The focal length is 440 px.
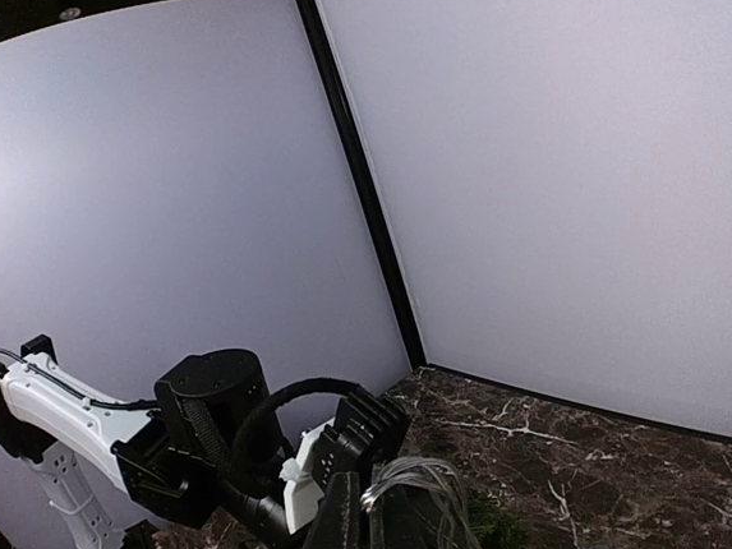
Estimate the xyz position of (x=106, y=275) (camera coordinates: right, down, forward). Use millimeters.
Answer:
(-445, 2, 663)

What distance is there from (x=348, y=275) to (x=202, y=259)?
0.323 metres

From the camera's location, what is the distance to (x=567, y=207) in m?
0.607

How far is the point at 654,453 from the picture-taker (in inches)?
20.34

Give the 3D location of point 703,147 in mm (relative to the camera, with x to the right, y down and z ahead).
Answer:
(412, -153, 409)

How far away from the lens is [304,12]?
840 mm

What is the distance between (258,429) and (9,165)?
2.210 ft

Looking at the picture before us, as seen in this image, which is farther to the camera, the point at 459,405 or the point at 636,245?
the point at 459,405

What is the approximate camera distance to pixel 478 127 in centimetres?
67.4

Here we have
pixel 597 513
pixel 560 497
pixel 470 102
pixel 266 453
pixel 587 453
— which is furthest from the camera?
pixel 470 102

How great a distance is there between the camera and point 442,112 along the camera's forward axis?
2.365 feet

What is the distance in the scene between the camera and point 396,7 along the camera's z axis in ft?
2.256

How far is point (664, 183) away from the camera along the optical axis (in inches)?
18.50

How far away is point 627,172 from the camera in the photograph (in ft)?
1.667

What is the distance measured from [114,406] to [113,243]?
0.454 metres

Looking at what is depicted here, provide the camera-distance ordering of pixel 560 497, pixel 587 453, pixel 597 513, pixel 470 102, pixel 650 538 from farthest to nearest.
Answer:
1. pixel 470 102
2. pixel 587 453
3. pixel 560 497
4. pixel 597 513
5. pixel 650 538

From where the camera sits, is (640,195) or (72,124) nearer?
(640,195)

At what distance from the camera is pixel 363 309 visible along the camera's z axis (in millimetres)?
982

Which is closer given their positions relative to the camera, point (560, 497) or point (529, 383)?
point (560, 497)

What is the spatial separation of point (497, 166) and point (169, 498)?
64.3cm

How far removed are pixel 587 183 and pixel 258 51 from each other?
672 mm

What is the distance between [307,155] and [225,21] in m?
0.336

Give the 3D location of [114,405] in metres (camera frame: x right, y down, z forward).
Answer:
(-0.208, 0.109, 0.311)
